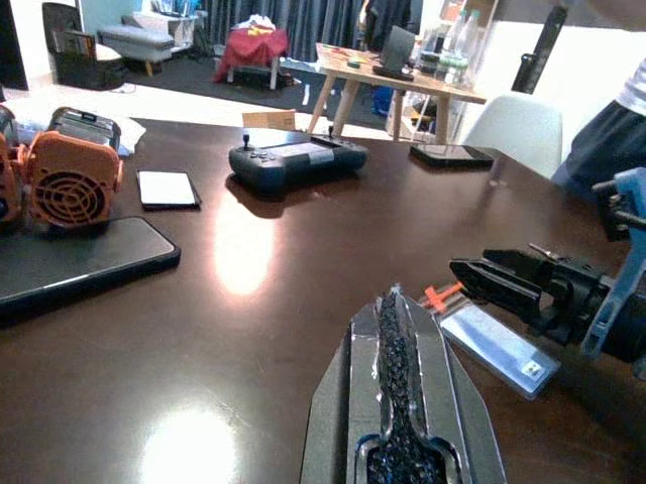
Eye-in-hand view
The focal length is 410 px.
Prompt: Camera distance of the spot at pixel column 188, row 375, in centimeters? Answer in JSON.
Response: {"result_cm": 24.5}

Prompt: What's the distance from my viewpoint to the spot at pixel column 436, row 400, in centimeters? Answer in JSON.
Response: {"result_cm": 7.2}

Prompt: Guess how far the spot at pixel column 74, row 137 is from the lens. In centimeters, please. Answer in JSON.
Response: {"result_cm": 33.6}

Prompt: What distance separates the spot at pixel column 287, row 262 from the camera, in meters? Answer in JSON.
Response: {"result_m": 0.375}

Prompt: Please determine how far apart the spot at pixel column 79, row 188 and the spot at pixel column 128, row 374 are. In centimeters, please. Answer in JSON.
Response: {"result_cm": 17.3}

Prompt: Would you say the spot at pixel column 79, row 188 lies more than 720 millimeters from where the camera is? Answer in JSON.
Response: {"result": false}

